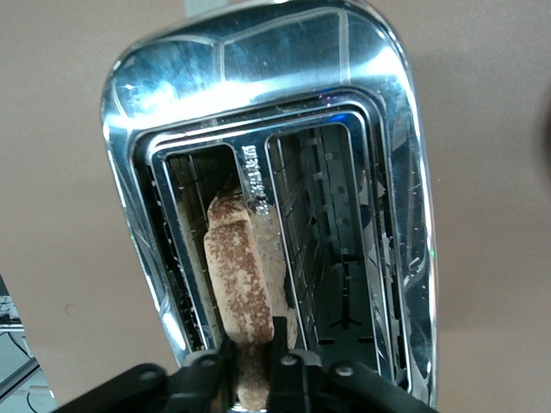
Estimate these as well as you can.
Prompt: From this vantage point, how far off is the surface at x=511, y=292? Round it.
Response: I'd say 0.33m.

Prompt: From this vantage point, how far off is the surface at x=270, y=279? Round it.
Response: I'd say 0.16m.

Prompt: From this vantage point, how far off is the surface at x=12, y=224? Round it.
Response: I'd say 0.43m.

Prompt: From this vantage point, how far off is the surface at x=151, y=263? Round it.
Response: I'd say 0.18m.

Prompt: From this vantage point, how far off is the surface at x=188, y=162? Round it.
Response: I'd say 0.17m.

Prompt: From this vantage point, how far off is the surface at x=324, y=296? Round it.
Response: I'd say 0.22m.

